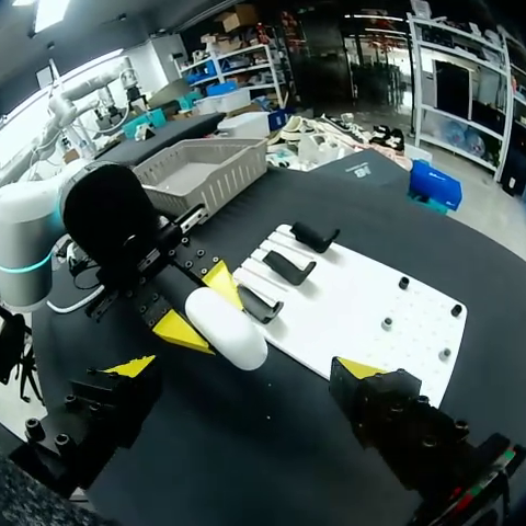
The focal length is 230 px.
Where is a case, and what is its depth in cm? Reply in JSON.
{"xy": [226, 328], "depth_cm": 11.3}
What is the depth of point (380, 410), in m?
0.06
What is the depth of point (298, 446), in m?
0.17
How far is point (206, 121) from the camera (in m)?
1.18
